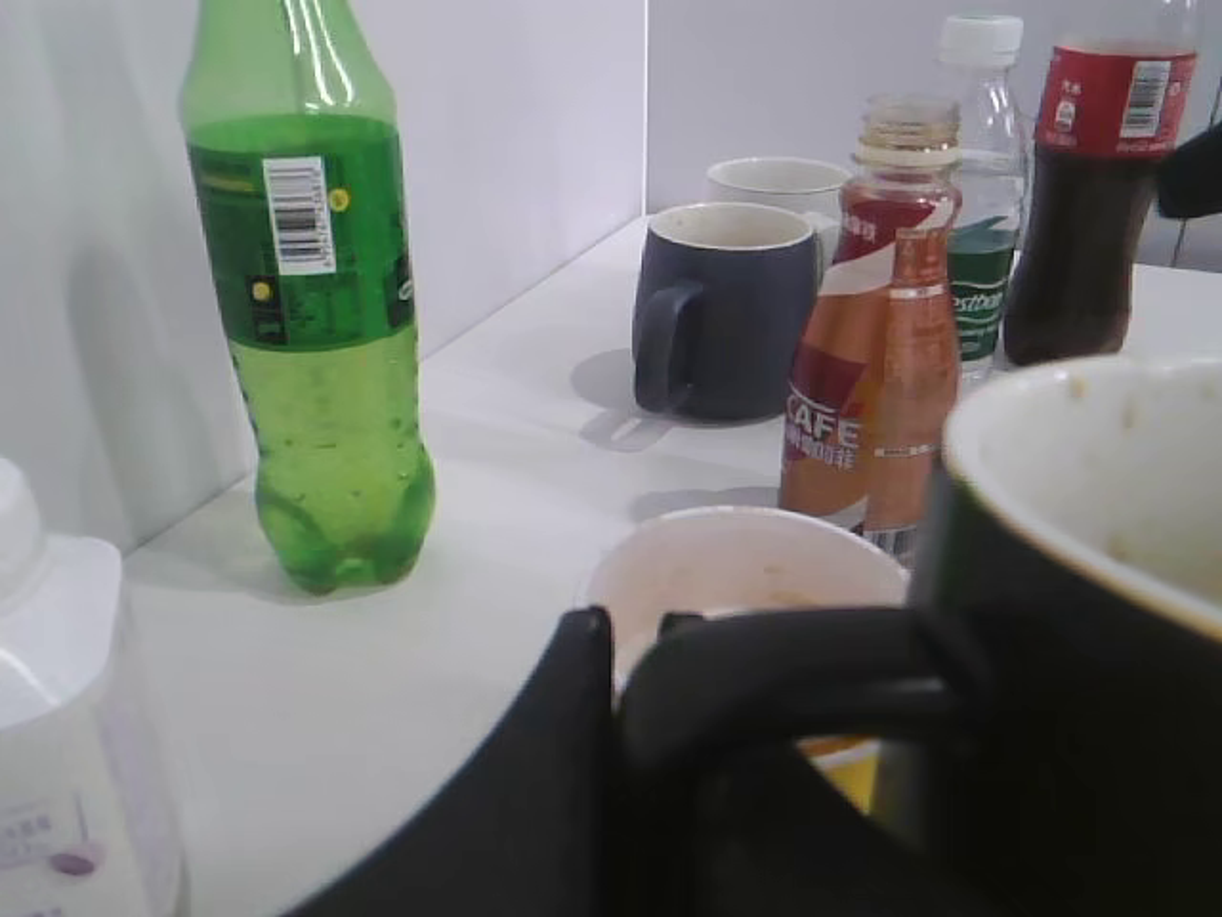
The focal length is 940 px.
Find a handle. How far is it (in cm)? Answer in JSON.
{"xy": [663, 390], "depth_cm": 40.6}
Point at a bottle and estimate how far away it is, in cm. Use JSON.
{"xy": [287, 94], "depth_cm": 26.3}
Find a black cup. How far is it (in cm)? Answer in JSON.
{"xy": [728, 285], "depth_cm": 41.0}
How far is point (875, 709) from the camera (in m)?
0.079
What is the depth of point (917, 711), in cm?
7.9
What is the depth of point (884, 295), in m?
0.279
